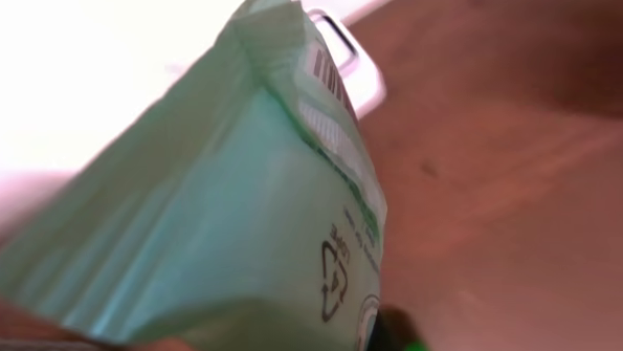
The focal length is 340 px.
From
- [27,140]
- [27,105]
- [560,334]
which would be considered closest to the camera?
[560,334]

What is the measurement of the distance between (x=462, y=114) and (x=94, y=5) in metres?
0.43

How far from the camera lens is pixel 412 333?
348mm

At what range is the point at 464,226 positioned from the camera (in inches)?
14.68

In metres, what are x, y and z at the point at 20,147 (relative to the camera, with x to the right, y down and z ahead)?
(-0.379, -0.037, 0.446)

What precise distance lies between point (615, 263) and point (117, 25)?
0.57m

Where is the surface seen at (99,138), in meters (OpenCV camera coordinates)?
(-0.303, -0.052, 0.490)

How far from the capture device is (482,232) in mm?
366

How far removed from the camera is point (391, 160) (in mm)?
425

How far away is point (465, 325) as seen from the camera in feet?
1.11

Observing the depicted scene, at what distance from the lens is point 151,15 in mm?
388

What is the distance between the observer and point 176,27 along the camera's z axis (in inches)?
16.19

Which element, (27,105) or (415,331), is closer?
(415,331)

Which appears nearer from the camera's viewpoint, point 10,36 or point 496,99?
point 10,36

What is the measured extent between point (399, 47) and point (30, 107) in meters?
0.48

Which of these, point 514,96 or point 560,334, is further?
point 514,96

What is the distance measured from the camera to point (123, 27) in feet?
1.26

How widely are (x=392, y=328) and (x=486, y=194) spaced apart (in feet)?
0.59

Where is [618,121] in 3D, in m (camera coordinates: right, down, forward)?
(0.341, -0.061, 0.368)

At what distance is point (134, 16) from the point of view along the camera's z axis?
0.38 m

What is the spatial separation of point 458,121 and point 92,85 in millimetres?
455

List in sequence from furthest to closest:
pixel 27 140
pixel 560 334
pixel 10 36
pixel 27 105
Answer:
pixel 27 140
pixel 27 105
pixel 10 36
pixel 560 334

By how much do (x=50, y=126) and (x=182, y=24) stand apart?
218 millimetres
